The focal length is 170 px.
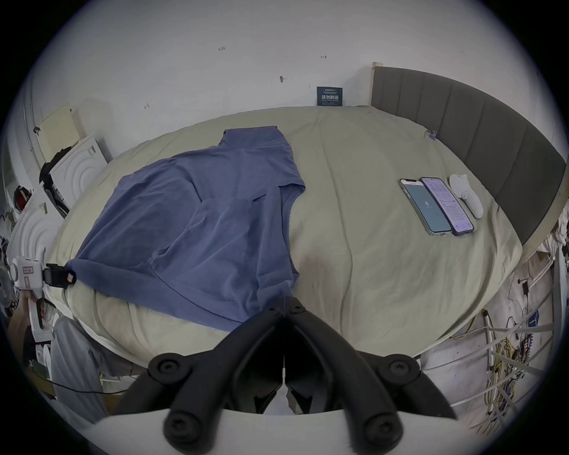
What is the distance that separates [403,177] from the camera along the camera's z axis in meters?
0.307

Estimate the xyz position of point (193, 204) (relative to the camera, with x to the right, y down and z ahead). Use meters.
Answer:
(-0.170, -0.043, 0.281)

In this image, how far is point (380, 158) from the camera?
1.158 feet

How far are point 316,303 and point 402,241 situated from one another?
16.0 cm

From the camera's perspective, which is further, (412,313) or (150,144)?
(150,144)

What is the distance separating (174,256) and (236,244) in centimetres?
9.6

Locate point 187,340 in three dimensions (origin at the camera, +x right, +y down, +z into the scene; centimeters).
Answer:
(-11.4, 13.2, 14.7)

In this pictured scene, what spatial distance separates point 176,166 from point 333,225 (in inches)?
17.10

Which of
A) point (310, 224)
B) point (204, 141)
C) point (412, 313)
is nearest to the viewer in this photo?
point (412, 313)

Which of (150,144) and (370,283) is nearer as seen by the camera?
(370,283)

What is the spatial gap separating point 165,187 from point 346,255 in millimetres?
406

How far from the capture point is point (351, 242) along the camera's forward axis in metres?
0.220

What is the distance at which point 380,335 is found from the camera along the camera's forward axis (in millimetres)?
140

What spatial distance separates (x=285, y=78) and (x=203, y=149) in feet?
2.698

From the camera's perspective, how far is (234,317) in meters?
0.159

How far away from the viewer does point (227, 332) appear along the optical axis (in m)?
0.156

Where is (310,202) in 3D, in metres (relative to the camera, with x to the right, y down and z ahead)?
(0.043, -0.042, 0.273)

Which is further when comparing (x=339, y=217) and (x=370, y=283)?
(x=339, y=217)

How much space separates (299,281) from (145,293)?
0.214m

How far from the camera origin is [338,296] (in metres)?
0.176

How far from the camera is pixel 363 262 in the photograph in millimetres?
199

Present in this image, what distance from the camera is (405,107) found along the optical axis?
1.701 feet

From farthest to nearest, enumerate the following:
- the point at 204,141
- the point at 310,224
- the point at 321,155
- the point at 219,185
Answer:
the point at 204,141 → the point at 321,155 → the point at 219,185 → the point at 310,224
